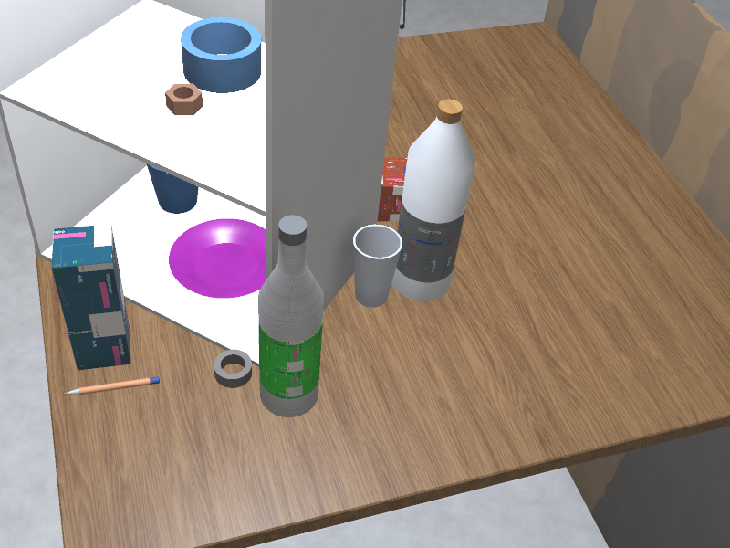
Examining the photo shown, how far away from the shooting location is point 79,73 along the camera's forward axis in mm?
1147

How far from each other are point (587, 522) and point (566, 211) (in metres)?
0.909

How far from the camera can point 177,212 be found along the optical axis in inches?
54.46

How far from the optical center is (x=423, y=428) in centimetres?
115.4

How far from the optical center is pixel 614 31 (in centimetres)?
165.1

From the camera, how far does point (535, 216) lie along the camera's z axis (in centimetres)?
145.3

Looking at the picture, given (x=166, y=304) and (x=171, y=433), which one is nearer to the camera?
(x=171, y=433)

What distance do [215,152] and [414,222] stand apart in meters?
0.293

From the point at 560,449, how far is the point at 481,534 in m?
0.940

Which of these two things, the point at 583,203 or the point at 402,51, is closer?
the point at 583,203

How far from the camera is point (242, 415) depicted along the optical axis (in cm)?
114.8

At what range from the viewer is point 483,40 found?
1.811 m

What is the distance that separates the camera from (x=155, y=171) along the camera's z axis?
1317 millimetres

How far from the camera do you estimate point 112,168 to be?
54.29 inches

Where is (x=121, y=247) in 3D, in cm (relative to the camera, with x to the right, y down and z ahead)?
(-35.8, -3.8, 132.6)

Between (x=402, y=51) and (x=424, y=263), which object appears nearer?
(x=424, y=263)

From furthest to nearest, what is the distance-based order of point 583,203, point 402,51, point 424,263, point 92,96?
point 402,51 > point 583,203 > point 424,263 > point 92,96

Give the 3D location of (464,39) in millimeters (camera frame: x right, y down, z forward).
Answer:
(198, -469, 1808)

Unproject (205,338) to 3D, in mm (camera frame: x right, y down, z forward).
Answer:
(-216, 87, 1225)

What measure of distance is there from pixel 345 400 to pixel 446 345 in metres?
0.172

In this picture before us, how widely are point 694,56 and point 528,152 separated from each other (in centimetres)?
30.6

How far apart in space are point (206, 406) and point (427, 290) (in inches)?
13.95

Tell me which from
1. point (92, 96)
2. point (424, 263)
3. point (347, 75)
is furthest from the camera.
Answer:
point (424, 263)
